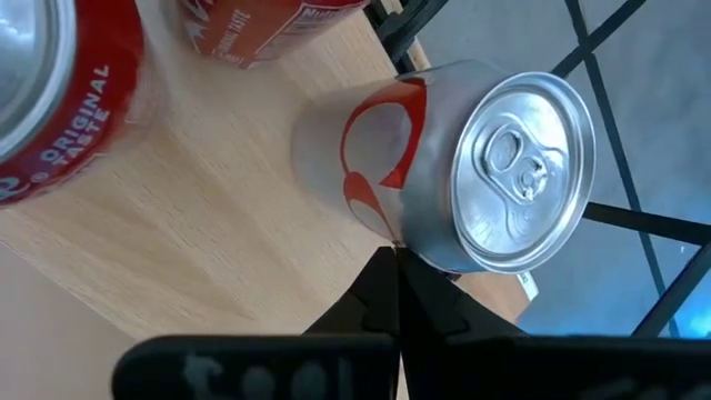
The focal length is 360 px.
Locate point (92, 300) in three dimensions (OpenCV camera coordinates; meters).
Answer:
(-0.121, 0.045, 0.162)

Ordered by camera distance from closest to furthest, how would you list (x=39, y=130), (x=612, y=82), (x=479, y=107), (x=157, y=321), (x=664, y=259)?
1. (x=39, y=130)
2. (x=479, y=107)
3. (x=157, y=321)
4. (x=612, y=82)
5. (x=664, y=259)

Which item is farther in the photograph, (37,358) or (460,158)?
(37,358)

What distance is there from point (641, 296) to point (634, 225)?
1986mm

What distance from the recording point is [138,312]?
0.564 feet

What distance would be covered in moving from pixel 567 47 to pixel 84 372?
5.402 feet

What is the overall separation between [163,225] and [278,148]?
2.61 inches

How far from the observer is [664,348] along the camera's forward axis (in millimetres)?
34

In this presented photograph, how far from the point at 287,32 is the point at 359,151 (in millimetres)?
40

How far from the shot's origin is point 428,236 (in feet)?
0.329

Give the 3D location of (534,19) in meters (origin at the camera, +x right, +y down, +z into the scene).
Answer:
(0.629, -0.651, 1.275)

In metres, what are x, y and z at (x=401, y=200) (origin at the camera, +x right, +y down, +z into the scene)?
(0.012, 0.000, 0.099)

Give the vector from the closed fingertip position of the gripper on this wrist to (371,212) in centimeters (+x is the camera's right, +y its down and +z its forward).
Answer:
(-0.7, -1.5, 0.6)

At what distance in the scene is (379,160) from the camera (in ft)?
0.341

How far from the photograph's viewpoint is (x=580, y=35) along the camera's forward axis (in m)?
1.340

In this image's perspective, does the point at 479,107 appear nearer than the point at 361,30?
Yes

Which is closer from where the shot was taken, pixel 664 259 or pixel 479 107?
pixel 479 107

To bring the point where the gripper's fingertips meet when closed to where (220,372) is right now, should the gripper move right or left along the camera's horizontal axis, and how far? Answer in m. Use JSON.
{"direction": "left", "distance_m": 0.024}

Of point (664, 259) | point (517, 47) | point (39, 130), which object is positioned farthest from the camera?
point (664, 259)

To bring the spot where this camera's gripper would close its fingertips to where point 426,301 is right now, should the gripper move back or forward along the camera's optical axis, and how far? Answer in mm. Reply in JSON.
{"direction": "back", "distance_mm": 38}

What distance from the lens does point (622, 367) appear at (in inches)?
1.33

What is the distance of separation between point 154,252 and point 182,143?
54 mm

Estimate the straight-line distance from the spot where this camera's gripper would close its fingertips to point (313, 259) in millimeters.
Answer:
110

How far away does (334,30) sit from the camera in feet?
0.614

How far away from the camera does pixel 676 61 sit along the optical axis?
163.1 cm

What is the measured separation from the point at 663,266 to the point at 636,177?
0.764 meters

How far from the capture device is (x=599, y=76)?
1.419 m
